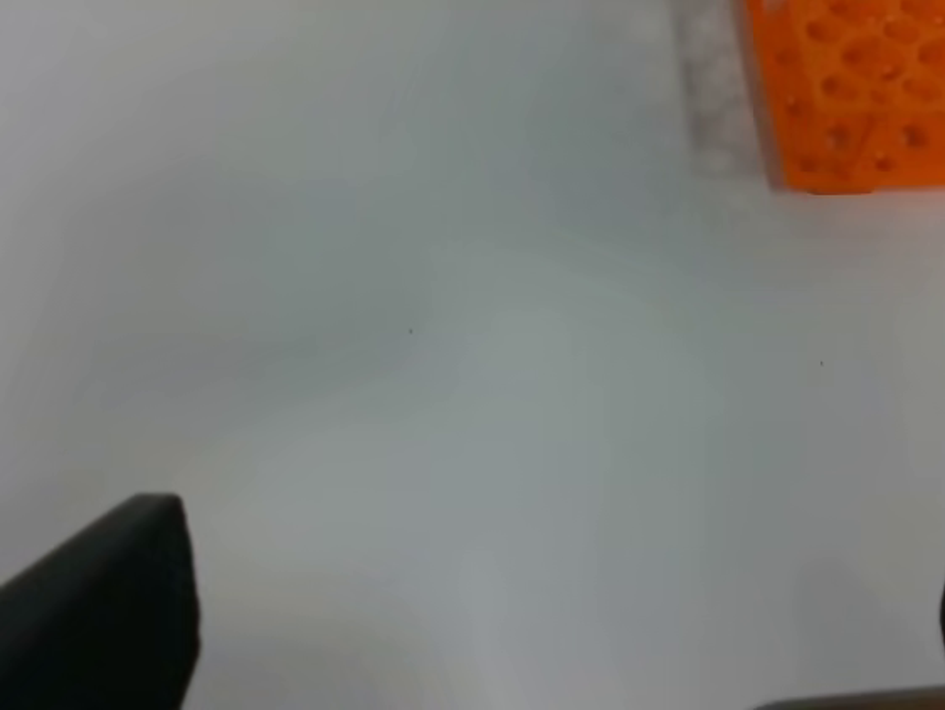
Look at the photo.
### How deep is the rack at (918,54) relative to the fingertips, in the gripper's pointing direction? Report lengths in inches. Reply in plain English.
The approach depth from the fingertips to the rack at (918,54) is about 13.4 in.

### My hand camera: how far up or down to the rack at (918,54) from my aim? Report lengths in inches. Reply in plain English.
In the tool frame, the rack at (918,54)'s up/down displacement from the approach line is 0.2 in up.

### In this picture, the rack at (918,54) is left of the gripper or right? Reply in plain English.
With the gripper as reference, the rack at (918,54) sits to the right.

